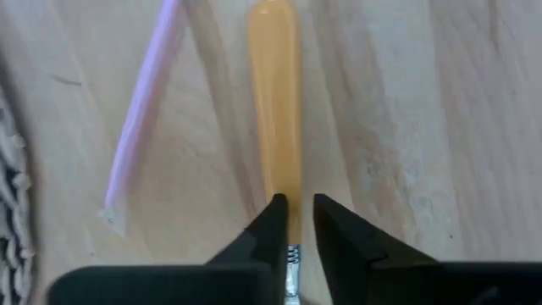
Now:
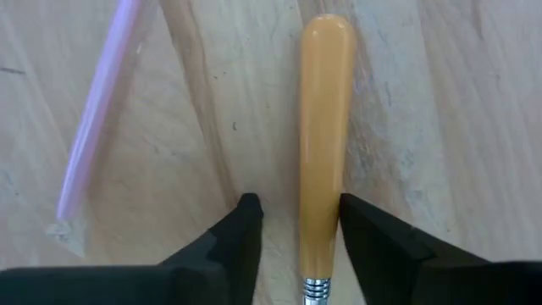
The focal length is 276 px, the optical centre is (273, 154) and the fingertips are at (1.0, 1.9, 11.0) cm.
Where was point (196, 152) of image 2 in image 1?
[217, 153]
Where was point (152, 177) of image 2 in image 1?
[181, 173]
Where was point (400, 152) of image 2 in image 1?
[407, 160]
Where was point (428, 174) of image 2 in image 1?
[433, 182]
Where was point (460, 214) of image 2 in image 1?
[465, 222]
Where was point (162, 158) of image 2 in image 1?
[188, 158]
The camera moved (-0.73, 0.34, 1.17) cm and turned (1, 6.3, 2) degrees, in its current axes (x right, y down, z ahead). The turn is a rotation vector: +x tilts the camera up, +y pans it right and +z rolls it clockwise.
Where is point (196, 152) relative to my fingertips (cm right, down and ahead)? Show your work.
Match in image 1: (217, 153)
Lens distortion: small, but there's too little parallax to triangulate reliably
Depth: about 9.0 cm
Right of the camera = (x - centre x) * depth / focal length = (196 - 273) * 9.0 / 276 = -2.5 cm
Down from the camera = (y - centre y) * depth / focal length = (152 - 154) * 9.0 / 276 = -0.1 cm
From the fingertips = (right, down, depth) - fingertips = (-2.5, -0.1, 9.0) - (1.0, 1.9, 11.0) = (-3.5, -2.0, -2.0) cm
Between the fingers? no
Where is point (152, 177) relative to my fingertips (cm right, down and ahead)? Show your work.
Match in image 1: (181, 173)
Lens distortion: small
Without the rotation = (181, 173) rotated by (-1, -6.3, -2) degrees = (147, 183)
Disparity in y = 183 - 177 = 6 px, too small to triangulate
Depth: about 9.0 cm
Right of the camera = (x - centre x) * depth / focal length = (152 - 273) * 9.0 / 276 = -3.9 cm
Down from the camera = (y - centre y) * depth / focal length = (177 - 154) * 9.0 / 276 = 0.8 cm
From the fingertips = (right, down, depth) - fingertips = (-3.9, 0.8, 9.0) - (1.0, 1.9, 11.0) = (-4.9, -1.1, -2.0) cm
Between the fingers? maybe
